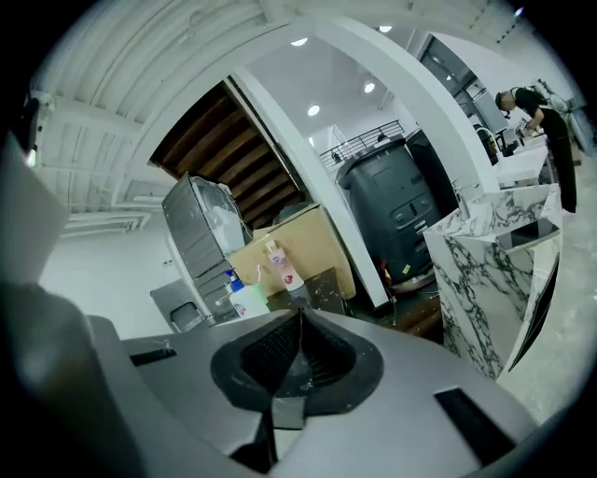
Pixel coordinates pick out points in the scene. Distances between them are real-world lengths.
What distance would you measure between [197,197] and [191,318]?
6.677ft

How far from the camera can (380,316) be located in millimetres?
765

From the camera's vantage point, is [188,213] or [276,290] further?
[188,213]

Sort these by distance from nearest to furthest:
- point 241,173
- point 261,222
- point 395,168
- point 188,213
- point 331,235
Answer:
1. point 331,235
2. point 395,168
3. point 188,213
4. point 241,173
5. point 261,222

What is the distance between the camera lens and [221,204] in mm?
1221

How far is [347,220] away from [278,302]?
1.812 ft

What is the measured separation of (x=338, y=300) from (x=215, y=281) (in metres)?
1.071

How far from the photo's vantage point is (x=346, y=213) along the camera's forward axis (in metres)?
0.762

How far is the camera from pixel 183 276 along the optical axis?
2161 mm

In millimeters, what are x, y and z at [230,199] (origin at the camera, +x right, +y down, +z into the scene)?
(-770, -434, 1428)

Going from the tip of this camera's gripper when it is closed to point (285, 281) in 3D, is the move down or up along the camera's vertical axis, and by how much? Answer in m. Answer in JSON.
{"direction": "down", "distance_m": 0.129}

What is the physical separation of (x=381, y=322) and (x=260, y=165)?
93.55 inches

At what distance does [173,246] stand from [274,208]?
2.194 meters

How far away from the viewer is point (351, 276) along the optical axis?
2.025 feet

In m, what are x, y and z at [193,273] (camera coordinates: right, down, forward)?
(-0.950, 0.305, 1.054)

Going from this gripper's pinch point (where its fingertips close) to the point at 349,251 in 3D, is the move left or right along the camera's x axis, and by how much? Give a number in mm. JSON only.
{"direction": "right", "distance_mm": 286}

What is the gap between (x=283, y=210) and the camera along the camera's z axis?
1556 mm

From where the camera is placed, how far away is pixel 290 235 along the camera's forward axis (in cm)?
58.7

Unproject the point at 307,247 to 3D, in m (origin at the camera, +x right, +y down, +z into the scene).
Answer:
(0.028, 0.039, 0.592)

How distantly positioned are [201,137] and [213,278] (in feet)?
5.617

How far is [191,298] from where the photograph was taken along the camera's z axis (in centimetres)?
196.6

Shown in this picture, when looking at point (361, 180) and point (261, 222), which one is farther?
point (261, 222)

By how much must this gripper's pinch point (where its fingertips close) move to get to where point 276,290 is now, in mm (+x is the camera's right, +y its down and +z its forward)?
(-113, 206, 561)

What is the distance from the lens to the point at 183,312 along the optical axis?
5.555ft

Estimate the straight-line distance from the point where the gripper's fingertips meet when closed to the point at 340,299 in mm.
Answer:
273

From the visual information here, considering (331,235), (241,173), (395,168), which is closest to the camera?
(331,235)
